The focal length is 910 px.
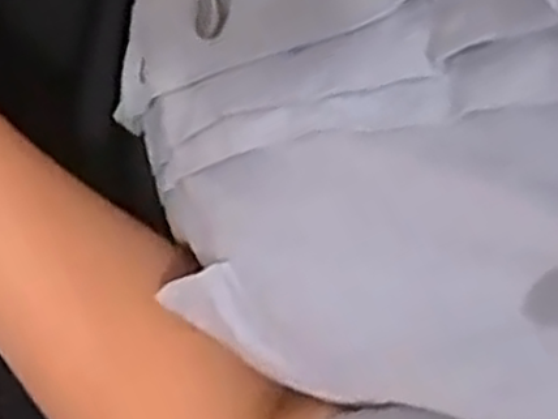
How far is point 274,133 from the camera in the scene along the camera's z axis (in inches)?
10.20

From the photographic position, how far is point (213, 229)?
28.8 centimetres

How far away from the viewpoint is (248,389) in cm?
32.0

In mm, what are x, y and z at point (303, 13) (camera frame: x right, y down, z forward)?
(6, -55, 259)

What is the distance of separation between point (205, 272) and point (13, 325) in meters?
0.09

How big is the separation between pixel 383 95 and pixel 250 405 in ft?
0.42

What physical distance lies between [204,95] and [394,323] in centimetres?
9.5

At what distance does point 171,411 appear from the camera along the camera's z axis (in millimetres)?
316

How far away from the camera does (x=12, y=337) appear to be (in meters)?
0.33

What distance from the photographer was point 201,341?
0.33m

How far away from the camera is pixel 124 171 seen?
475 millimetres

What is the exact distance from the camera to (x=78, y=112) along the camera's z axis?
485mm

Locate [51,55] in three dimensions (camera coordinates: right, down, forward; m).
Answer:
(-0.128, -0.087, 0.493)

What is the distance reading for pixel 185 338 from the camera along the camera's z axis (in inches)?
13.01

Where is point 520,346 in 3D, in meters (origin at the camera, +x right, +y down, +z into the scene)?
(0.048, 0.028, 0.206)
